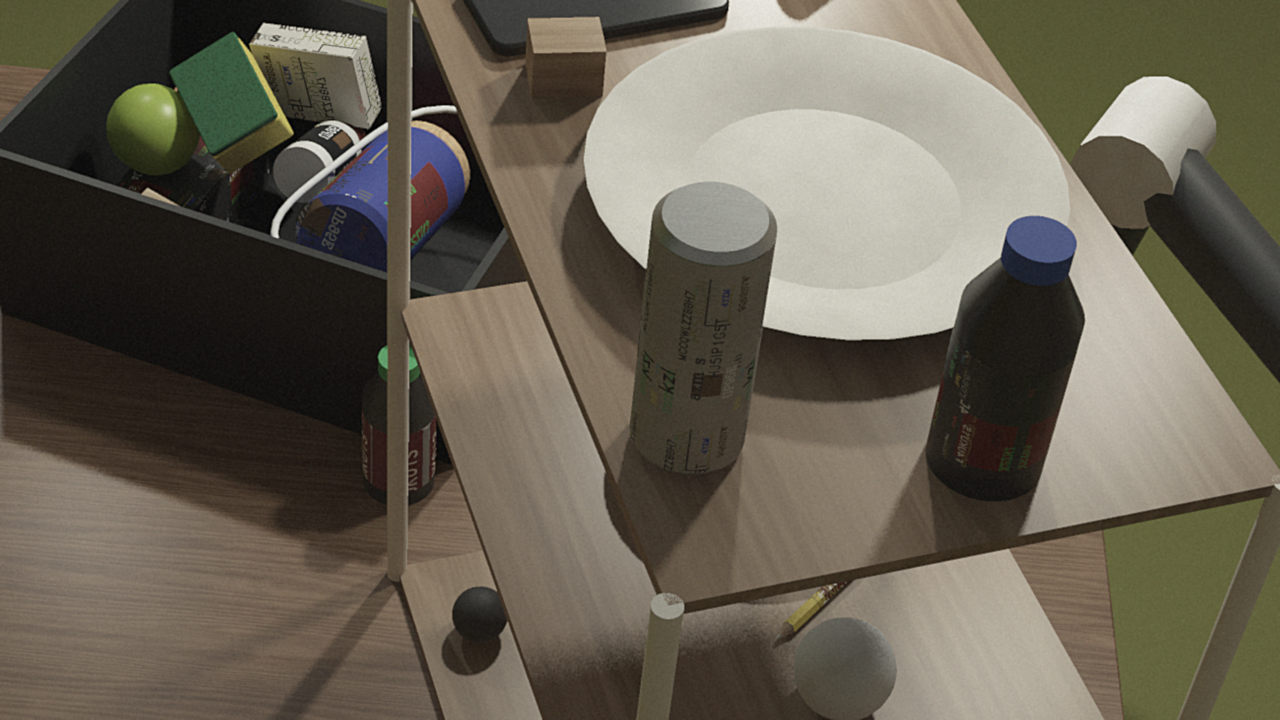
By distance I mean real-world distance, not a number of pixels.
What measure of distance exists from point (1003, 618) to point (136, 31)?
943 mm

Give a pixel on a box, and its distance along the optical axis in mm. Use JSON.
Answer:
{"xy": [318, 74], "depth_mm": 1853}

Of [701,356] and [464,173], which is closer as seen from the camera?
[701,356]

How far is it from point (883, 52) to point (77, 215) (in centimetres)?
73.7

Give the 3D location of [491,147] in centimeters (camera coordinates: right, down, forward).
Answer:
(-7.7, -11.0, 119.1)

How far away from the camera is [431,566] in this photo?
1.67 meters

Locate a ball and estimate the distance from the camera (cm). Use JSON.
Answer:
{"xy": [845, 669], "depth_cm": 123.3}

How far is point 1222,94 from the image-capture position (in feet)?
11.27

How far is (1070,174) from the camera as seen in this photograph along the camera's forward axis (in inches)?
47.72

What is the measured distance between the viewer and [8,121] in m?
1.74

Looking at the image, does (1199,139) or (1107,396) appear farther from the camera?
(1199,139)

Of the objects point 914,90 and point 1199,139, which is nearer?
point 914,90

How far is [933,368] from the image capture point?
109.7 cm

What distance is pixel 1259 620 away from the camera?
269.2 centimetres

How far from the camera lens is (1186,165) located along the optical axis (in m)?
1.36

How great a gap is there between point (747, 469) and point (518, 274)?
0.73m

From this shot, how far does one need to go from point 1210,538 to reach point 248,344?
1.45 m

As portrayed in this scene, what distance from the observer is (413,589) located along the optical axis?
165.5 cm

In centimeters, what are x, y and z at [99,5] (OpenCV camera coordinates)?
(-79.6, -52.2, 337.9)
